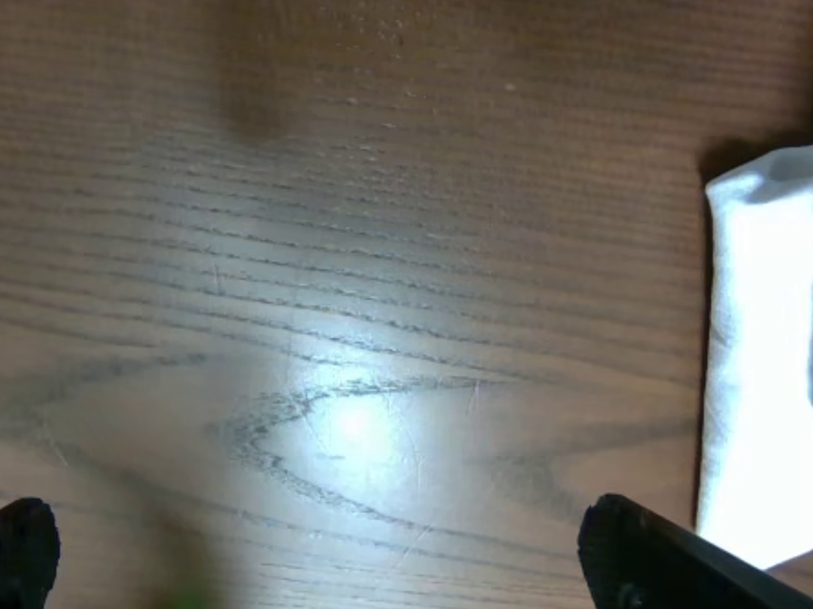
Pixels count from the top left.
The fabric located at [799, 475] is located 9.0 inches from the end effector's fingertips.
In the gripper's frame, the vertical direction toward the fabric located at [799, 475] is down.
